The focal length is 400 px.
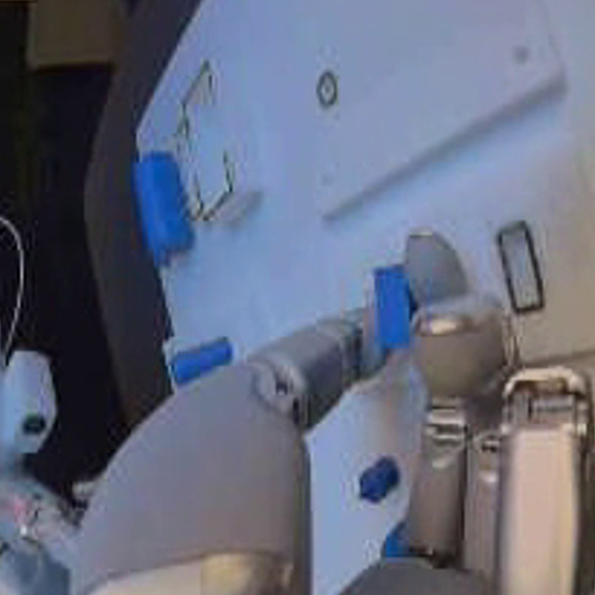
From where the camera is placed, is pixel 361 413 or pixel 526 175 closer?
pixel 526 175

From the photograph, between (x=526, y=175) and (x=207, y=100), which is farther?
(x=207, y=100)

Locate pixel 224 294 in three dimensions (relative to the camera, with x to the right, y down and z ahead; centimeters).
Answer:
(-4.9, -0.2, 26.7)

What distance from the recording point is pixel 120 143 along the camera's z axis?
42.6 centimetres

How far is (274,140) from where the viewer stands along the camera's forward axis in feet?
0.668

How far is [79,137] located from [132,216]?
3.124 ft

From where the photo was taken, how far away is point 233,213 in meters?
0.233

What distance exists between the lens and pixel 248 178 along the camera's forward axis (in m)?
0.213

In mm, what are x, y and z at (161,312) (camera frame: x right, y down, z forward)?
(-135, 10, 383)

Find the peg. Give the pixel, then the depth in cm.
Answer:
(393,303), 13.7 cm

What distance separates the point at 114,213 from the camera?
0.471m

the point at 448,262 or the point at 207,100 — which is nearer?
the point at 448,262

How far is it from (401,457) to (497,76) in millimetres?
134

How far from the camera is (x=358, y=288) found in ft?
0.566

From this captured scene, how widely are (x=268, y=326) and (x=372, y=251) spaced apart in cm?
8.8

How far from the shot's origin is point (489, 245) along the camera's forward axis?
120 millimetres

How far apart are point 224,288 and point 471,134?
0.185m

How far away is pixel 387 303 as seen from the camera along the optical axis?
0.138 m
